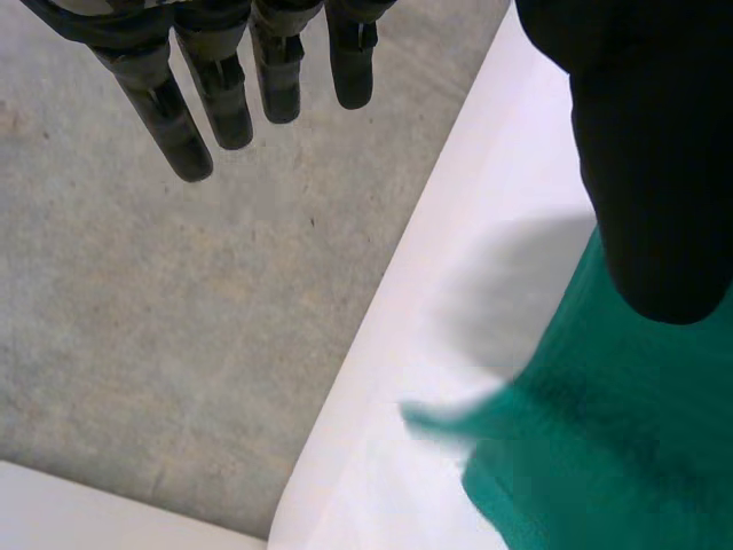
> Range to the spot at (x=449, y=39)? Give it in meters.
Around 0.508 meters.
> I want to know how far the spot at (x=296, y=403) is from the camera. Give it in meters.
Around 0.520 meters.
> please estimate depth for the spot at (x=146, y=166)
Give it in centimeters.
Around 46.4 centimeters.
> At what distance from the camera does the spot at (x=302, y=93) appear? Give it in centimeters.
Around 48.5 centimeters.
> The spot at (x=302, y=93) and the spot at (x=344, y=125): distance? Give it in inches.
Around 2.2 inches.
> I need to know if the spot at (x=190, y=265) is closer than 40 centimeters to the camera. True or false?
False.
